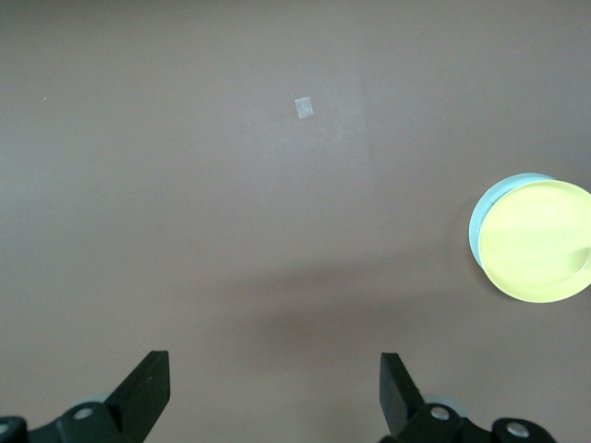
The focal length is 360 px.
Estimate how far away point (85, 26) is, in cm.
55.4
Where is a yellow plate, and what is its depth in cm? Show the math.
Position in the image: (534, 240)
Endpoints: (534, 183), (534, 302)
Apparent size = 302 − 183 = 119 px
Physical size ≈ 18.4 cm
Depth = focal length × physical size ÷ apparent size = 360 × 18.4 ÷ 119 = 55.7 cm
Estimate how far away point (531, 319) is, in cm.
57.8
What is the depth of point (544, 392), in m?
0.586
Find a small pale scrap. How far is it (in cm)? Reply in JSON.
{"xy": [302, 103], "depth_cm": 55.6}
